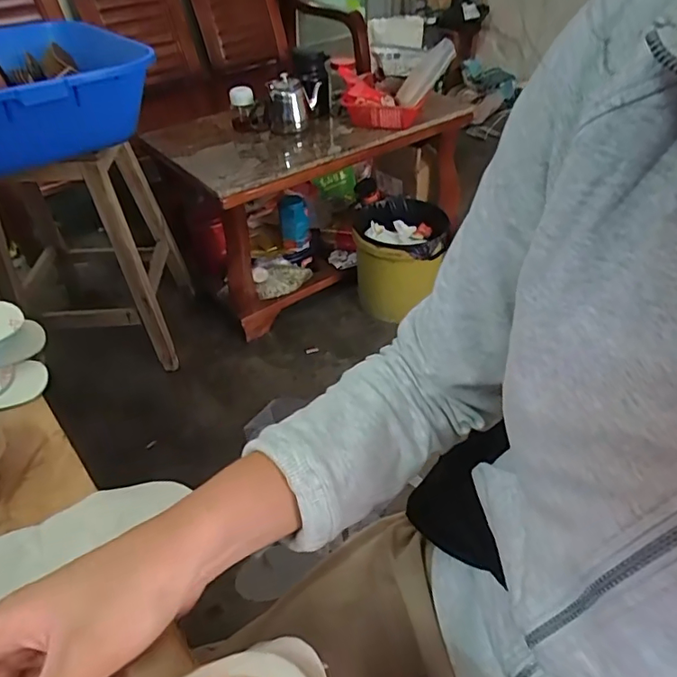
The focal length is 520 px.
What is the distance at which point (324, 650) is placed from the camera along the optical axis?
0.413 metres

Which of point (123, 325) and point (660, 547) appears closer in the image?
point (660, 547)

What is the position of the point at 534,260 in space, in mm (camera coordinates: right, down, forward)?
(93, -37, 249)

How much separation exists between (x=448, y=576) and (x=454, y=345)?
21.4cm

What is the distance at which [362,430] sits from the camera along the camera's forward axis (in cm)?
33.5

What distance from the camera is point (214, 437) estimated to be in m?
1.247

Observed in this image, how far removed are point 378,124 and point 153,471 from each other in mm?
1008

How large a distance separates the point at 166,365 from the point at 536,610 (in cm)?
120.6

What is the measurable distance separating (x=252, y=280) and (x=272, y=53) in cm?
133.9

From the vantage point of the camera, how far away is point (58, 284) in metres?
1.521

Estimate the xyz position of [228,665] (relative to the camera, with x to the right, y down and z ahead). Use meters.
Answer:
(-0.050, 0.149, 0.238)

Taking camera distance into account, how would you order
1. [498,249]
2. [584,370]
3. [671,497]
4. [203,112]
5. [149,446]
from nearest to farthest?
[671,497] < [584,370] < [498,249] < [149,446] < [203,112]

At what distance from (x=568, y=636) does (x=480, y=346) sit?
163mm

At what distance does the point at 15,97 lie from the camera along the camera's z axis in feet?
2.767

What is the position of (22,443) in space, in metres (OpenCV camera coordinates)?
(-0.244, 0.081, 0.403)

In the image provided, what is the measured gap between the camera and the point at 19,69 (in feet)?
4.499

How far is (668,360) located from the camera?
0.670ft

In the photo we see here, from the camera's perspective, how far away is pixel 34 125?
92.1 cm

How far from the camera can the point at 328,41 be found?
2.205 metres

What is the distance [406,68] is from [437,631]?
53.45 inches

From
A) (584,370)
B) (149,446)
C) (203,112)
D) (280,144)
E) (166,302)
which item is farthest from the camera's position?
(203,112)

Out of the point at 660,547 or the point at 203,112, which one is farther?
the point at 203,112

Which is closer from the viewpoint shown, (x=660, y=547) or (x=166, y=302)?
(x=660, y=547)
